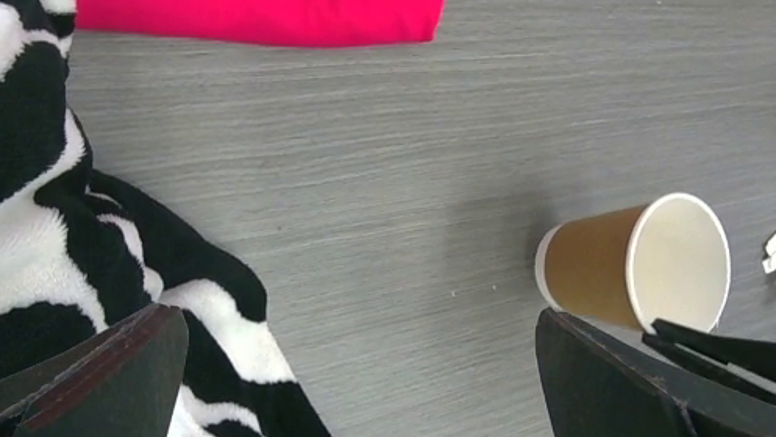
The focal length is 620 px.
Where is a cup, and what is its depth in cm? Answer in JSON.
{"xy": [630, 267], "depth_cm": 33.6}
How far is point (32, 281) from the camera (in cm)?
19.0
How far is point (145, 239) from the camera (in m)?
0.30
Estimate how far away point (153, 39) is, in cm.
32.4
